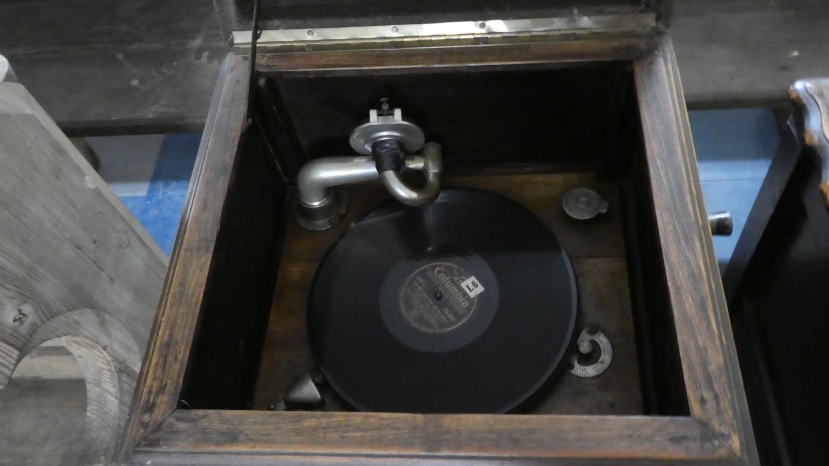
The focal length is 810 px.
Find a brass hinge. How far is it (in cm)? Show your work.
Pixel: (442, 32)
Endpoints: (233, 39), (654, 22)
Span in pixels = √((654 - 233)² + (39 - 22)²) = 421 px
Actual span ≈ 39.0 cm
Distance = focal length · actual span / span in pixels = 810 · 39.0 / 421 = 75.0 cm
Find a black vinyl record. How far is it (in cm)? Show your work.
Pixel: (442, 306)
Endpoints: (310, 331), (573, 281)
Span in pixels = √((573 - 310)² + (331 - 281)²) = 268 px
Actual span ≈ 25.4 cm
Distance = focal length · actual span / span in pixels = 810 · 25.4 / 268 = 76.8 cm
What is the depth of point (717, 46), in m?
0.993
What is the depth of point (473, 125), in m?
0.813
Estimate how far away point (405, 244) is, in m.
0.810
